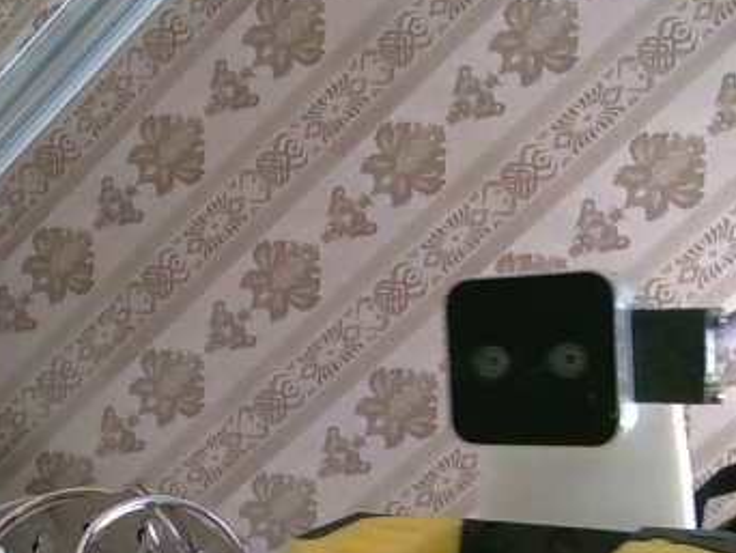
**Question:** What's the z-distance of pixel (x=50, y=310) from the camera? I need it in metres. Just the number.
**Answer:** 0.705

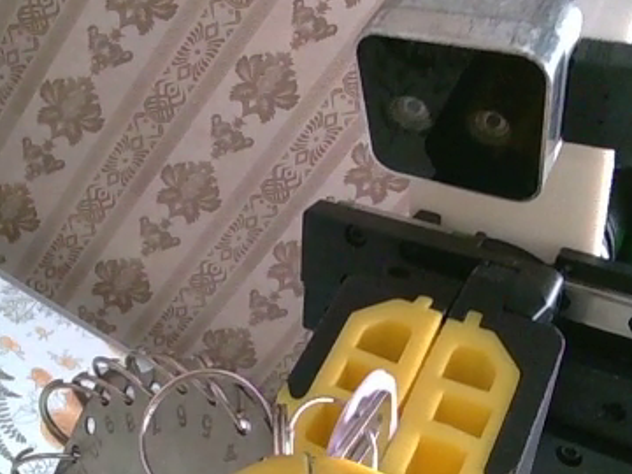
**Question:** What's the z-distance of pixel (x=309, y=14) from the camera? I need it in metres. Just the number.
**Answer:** 0.634

